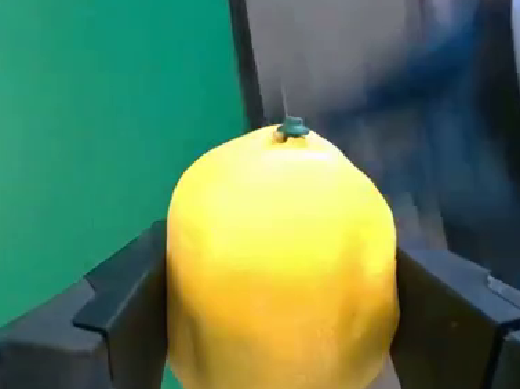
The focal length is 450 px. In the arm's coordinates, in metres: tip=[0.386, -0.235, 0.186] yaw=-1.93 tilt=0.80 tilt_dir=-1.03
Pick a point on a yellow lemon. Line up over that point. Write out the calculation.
Yellow lemon: pixel (282, 265)
Going straight down, the gripper lands at: (84, 269)
Gap right in the picture: about -0.018 m, after correcting for the viewing angle (in raw pixels, the point is right of the landing spot)
Gap up in the picture: about -0.004 m
Picture right, in the arm's axes = (cos(yaw), sin(yaw)) = (cos(-1.93), sin(-1.93)) = (-0.352, -0.936)
Picture up, in the arm's axes = (-sin(yaw), cos(yaw)) = (0.936, -0.352)
Move = gap right * picture right + gap up * picture up = -0.018 * (-0.352, -0.936) + (-0.004) * (0.936, -0.352) = (0.003, 0.018) m
New position = tip + move = (0.386, -0.235) + (0.003, 0.018) = (0.389, -0.217) m
Length of the move = sqrt(0.003^2 + 0.018^2) = 0.018 m
Lined up already (within 0.02 m)? 0.018 < 0.02, so yes
